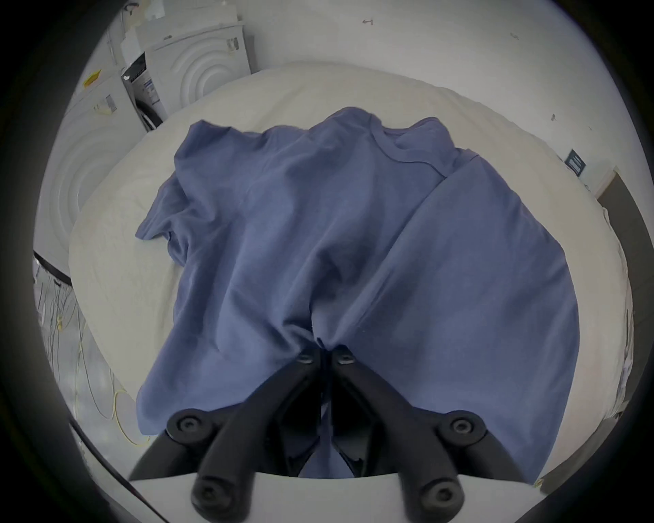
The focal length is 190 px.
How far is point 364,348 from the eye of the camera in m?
0.13

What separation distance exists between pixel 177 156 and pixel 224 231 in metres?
0.14

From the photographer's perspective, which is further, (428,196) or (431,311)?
(428,196)

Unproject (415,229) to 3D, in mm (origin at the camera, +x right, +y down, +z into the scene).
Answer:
(69, -25, 139)

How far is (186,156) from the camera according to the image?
162mm

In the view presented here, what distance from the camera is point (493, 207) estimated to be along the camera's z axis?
0.15 metres

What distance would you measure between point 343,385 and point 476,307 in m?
0.14

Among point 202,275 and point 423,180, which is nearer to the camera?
point 202,275

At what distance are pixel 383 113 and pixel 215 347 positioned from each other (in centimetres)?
36.3

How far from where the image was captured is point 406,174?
0.541 feet

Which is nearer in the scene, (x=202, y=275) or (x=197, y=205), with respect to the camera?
(x=202, y=275)

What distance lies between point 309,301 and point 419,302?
84 mm

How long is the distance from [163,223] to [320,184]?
0.497 feet

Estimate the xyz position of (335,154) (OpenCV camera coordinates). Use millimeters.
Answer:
(7, -100, 161)

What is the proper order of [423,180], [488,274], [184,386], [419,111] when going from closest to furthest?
1. [184,386]
2. [488,274]
3. [423,180]
4. [419,111]

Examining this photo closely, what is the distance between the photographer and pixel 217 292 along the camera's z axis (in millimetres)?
134

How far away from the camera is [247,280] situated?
0.12 meters

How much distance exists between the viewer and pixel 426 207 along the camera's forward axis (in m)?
0.15

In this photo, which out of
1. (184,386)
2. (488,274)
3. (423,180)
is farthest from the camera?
(423,180)

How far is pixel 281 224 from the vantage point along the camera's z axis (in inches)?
5.23

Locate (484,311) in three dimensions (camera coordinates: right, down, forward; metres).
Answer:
(0.138, 0.044, 0.130)

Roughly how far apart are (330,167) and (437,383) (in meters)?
0.20

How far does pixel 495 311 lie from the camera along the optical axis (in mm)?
128
